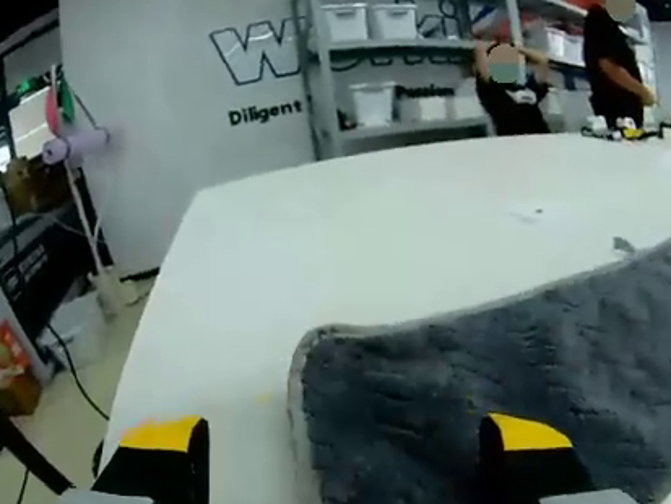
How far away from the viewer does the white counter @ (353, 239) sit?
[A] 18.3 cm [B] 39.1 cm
[B] 39.1 cm
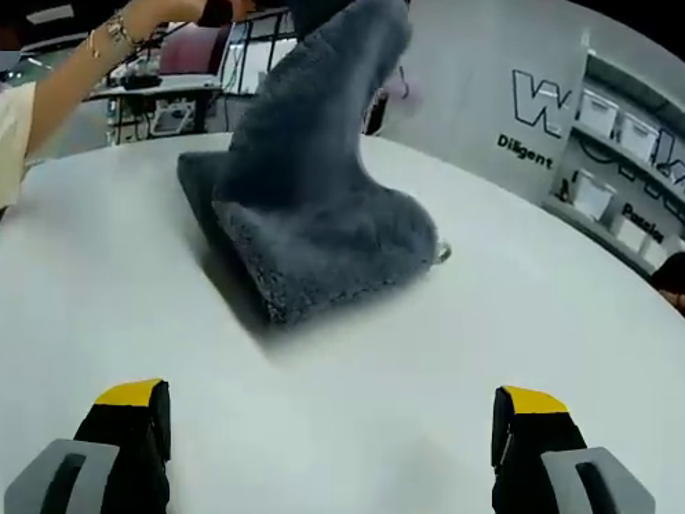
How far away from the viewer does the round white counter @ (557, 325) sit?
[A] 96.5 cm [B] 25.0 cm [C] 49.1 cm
[B] 25.0 cm
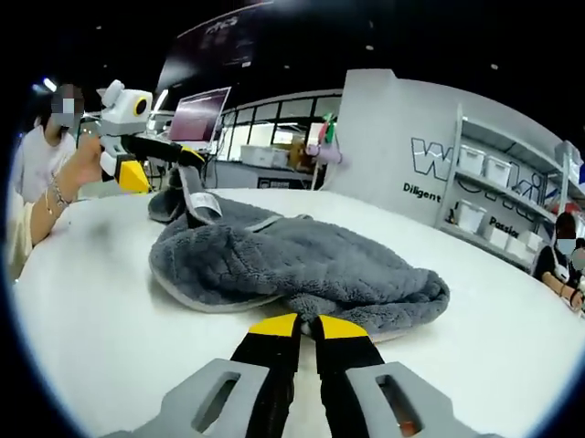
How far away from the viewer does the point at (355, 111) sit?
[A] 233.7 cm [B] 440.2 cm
[A] 233.7 cm
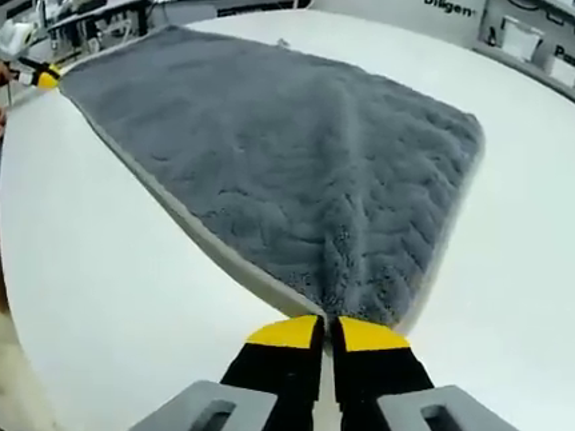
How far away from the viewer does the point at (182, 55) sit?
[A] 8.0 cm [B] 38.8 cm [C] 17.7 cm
[B] 38.8 cm
